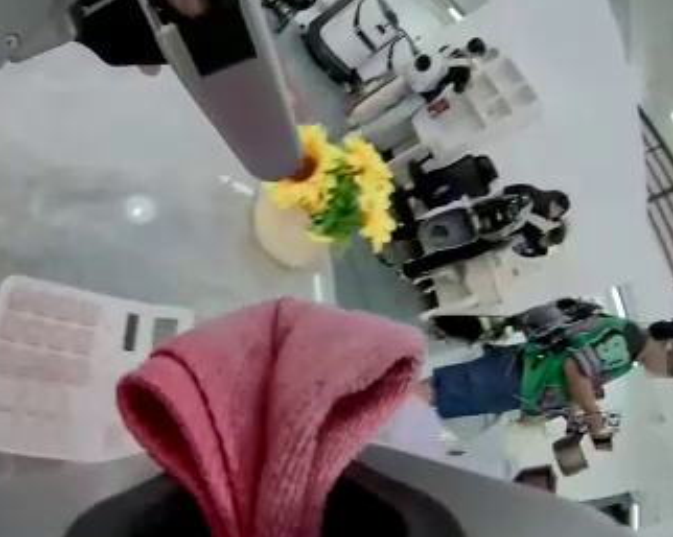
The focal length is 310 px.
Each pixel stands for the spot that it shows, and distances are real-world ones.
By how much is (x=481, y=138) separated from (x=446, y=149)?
0.43 m

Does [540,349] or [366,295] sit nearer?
[540,349]

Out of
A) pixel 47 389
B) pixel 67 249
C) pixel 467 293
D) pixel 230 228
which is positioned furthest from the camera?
pixel 467 293

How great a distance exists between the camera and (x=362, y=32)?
3467mm

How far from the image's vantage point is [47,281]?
17.5cm

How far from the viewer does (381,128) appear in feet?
12.35

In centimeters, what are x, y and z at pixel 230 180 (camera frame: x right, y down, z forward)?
(-13.9, -12.0, 39.6)

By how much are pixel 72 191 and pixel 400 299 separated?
10.149 ft

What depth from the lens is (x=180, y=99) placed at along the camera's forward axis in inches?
14.40

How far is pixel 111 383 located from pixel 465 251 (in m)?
3.29

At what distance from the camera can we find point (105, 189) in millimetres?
240

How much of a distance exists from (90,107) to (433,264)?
129.41 inches

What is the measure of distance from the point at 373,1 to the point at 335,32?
1.966 ft

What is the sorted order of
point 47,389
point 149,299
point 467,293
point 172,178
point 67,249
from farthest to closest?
1. point 467,293
2. point 172,178
3. point 149,299
4. point 67,249
5. point 47,389

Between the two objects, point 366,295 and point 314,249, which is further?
point 366,295

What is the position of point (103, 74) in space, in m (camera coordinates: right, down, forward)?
(-0.262, -0.236, 0.271)

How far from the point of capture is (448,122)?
12.002ft

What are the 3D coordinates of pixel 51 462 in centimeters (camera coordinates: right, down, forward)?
(-18.2, 13.0, 13.1)

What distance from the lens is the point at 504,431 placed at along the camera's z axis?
1.48 meters

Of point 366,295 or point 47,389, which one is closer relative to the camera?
point 47,389

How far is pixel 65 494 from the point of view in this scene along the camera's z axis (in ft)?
0.43

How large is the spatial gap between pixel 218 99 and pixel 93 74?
1.080ft

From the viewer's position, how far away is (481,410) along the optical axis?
4.606 feet
